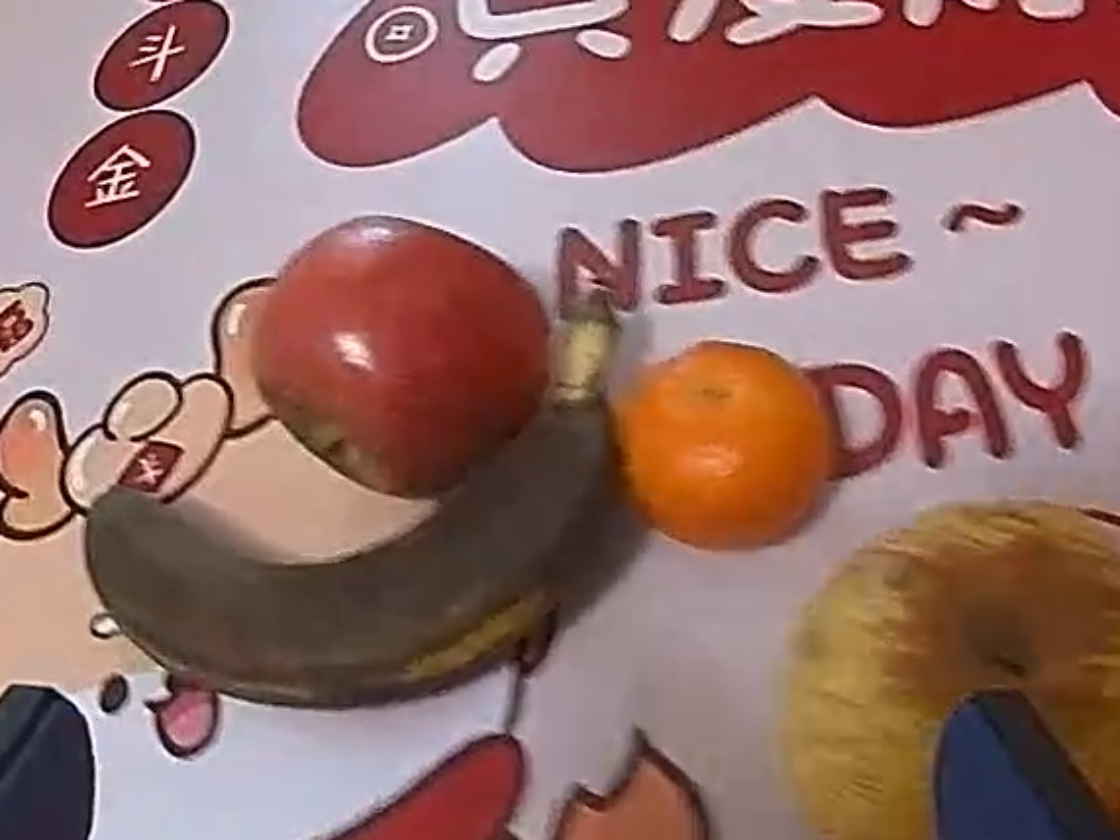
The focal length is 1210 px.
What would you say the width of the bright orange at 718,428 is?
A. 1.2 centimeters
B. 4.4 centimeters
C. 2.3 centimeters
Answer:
B
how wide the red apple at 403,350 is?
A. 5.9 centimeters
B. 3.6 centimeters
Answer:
A
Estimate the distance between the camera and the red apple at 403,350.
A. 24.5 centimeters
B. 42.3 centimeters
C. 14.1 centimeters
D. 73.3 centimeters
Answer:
A
